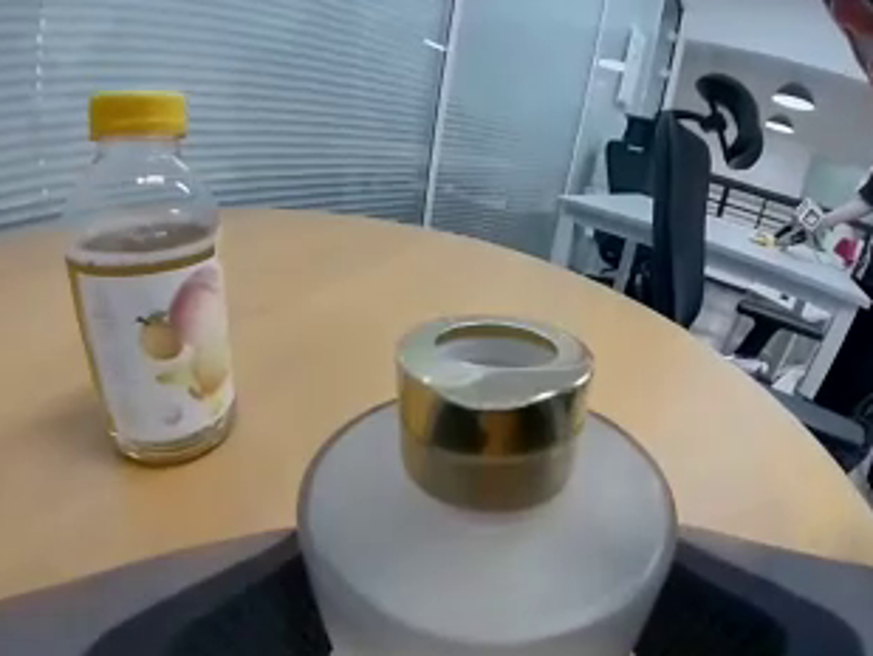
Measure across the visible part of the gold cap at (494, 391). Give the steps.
Actual span ≈ 2.7 cm
Edge pixels: (494, 318), (494, 507)
Span in pixels = 507 - 318 = 189 px
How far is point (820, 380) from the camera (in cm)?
101.3
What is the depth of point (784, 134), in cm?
372.6
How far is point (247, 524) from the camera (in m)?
0.163
